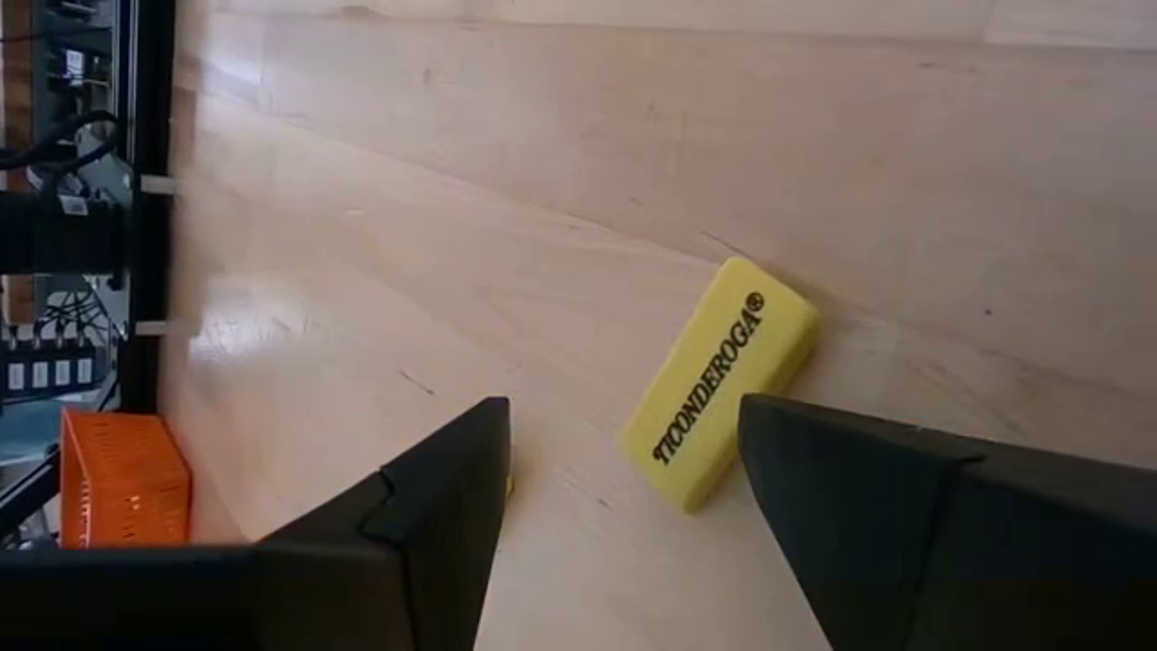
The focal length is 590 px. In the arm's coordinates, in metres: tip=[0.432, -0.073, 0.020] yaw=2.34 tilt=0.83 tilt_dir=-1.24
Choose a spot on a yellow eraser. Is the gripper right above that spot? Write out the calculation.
Yellow eraser: at (718, 382)
Where the gripper would land: (687, 409)
Gap right in the picture ≈ 0.007 m
Gap up in the picture ≈ 0.006 m
Picture right, in the arm's axes = (cos(yaw), sin(yaw)) = (cos(2.34), sin(2.34)) = (-0.696, 0.718)
Picture up, in the arm's axes = (-sin(yaw), cos(yaw)) = (-0.718, -0.696)
Move = gap right * picture right + gap up * picture up = 0.007 * (-0.696, 0.718) + 0.006 * (-0.718, -0.696) = (-0.009, 0.001) m
Goal = tip + move = (0.432, -0.073) + (-0.009, 0.001) = (0.423, -0.072) m
Length of the move = sqrt((-0.009)^2 + 0.001^2) = 0.009 m
Lined up (within 0.02 m)? 0.009 < 0.02, so yes
